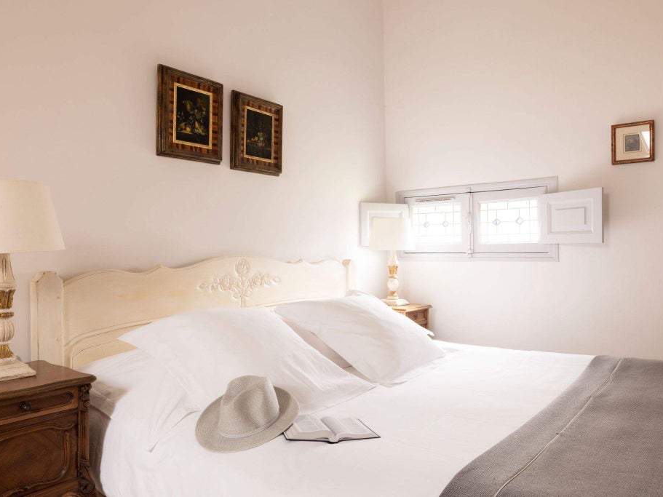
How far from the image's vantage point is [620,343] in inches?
126

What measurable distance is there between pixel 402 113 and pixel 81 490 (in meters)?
3.43

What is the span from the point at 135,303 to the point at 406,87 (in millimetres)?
2859

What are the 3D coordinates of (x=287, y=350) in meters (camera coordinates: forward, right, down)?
(2.02, -0.18, 0.41)

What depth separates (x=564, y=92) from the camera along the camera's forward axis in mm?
3381

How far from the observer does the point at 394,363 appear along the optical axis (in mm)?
2291

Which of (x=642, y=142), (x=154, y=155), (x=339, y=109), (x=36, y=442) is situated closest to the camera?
(x=36, y=442)

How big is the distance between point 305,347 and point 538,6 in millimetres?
2936

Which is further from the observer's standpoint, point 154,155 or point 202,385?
point 154,155

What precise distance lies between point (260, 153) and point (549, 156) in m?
1.96

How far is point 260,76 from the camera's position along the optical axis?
3.04m

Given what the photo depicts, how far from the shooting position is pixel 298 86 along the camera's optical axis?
3323 mm

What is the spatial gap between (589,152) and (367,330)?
201 cm

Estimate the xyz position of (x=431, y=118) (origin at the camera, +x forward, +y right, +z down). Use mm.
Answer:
(3978, 796, -1034)

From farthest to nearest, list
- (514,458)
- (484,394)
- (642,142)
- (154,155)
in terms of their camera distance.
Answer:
(642,142), (154,155), (484,394), (514,458)

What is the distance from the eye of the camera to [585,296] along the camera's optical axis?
3.31 m

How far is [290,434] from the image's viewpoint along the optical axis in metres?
1.51

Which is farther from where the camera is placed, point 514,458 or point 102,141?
point 102,141

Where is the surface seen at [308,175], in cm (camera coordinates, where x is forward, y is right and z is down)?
(340, -15, -50)

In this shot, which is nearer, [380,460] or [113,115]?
[380,460]

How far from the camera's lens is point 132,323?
2.25m

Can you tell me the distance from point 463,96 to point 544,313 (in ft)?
5.60

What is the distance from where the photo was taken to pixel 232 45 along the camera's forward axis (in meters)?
2.86
